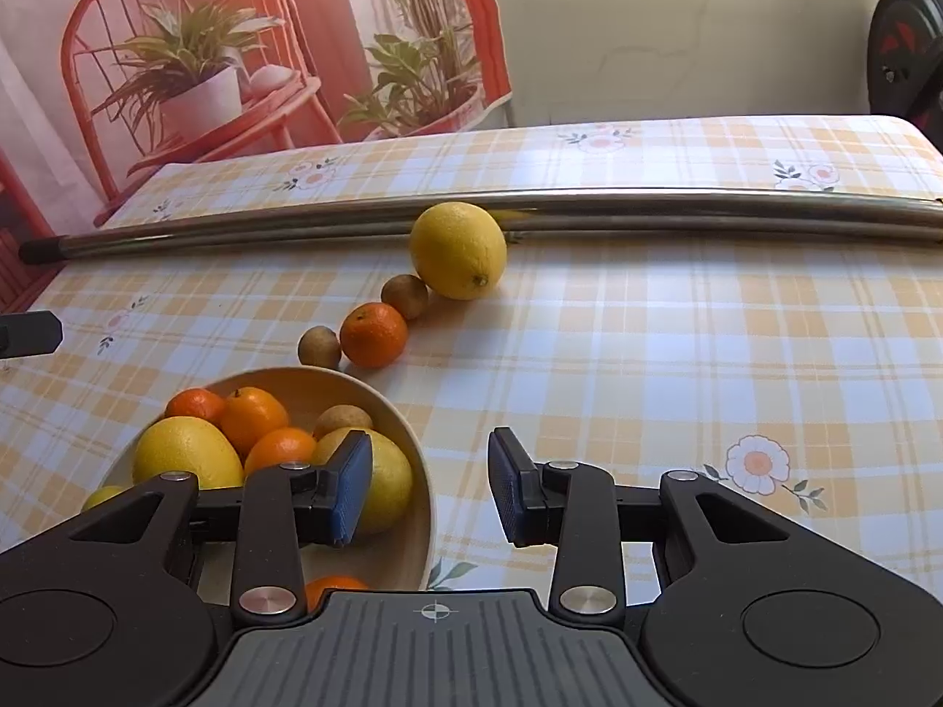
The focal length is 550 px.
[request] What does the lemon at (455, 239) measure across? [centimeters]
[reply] Around 5.6 centimeters
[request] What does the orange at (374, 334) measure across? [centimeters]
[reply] Around 3.8 centimeters
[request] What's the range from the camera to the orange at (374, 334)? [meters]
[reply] Around 0.296 meters
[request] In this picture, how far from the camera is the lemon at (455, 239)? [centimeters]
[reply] Around 30.4 centimeters
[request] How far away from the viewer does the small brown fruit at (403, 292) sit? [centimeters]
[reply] Around 31.8 centimeters
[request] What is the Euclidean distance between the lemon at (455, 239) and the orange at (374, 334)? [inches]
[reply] Around 2.7 inches
